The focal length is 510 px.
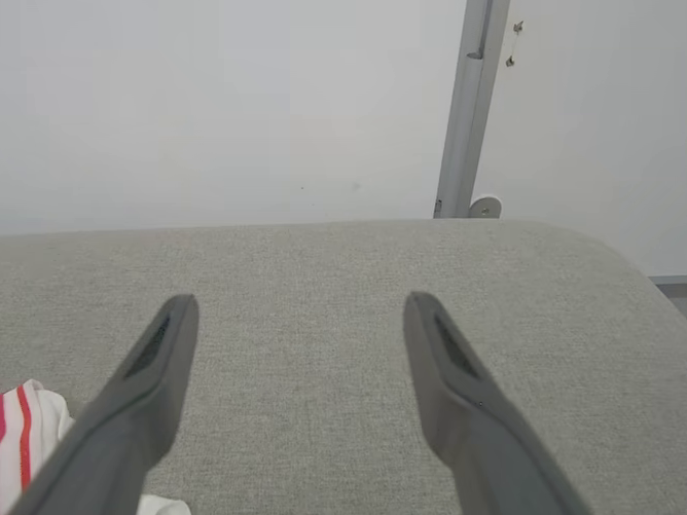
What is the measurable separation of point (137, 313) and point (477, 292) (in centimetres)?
25.3

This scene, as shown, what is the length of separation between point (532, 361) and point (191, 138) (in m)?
0.42

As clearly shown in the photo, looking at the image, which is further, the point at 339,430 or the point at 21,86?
the point at 21,86

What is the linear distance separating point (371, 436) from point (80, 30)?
0.47m

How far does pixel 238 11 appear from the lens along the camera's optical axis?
0.50m

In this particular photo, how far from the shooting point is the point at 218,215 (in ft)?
2.06

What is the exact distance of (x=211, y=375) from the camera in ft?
1.03

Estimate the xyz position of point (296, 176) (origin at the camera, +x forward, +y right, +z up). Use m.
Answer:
(0.618, -0.057, 0.099)

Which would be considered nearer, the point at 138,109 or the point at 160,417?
the point at 160,417

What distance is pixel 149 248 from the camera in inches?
16.88

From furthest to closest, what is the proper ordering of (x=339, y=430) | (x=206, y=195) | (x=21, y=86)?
(x=206, y=195) → (x=21, y=86) → (x=339, y=430)

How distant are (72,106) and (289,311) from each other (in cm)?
36.1

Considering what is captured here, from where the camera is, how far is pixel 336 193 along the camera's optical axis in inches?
25.28

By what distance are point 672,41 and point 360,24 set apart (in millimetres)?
397

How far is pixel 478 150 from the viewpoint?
2.205 ft

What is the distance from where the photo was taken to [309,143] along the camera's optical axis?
59.8 centimetres

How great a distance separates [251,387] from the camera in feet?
1.02

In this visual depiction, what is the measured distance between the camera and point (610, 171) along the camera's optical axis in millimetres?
738

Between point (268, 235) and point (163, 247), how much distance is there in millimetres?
93

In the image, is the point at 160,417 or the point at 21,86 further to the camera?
the point at 21,86

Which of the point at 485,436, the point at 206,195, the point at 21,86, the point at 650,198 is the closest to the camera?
the point at 485,436

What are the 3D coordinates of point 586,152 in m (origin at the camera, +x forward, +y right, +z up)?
(0.713, 0.325, 0.142)

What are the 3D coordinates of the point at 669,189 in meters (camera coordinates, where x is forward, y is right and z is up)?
(0.773, 0.465, 0.099)
